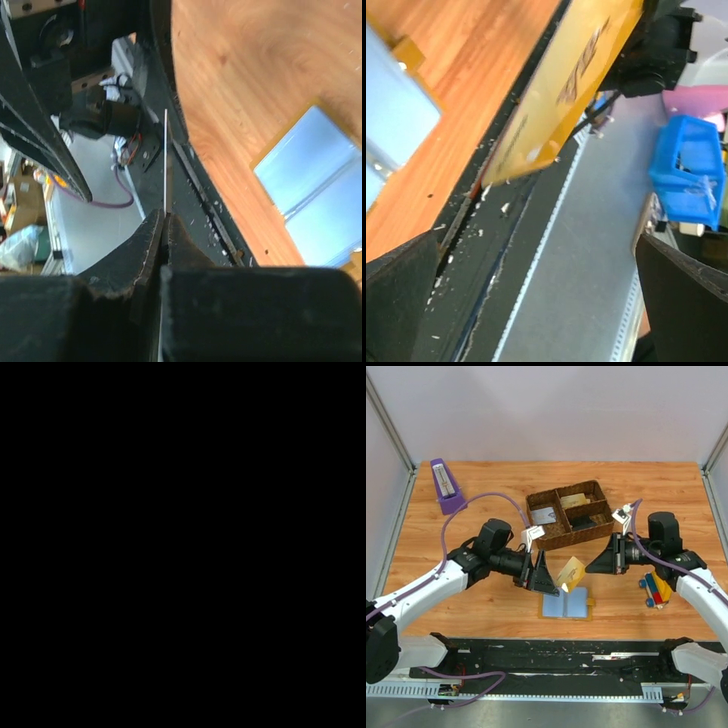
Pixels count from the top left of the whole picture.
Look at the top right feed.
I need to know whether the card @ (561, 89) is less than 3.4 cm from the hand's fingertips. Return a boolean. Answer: false
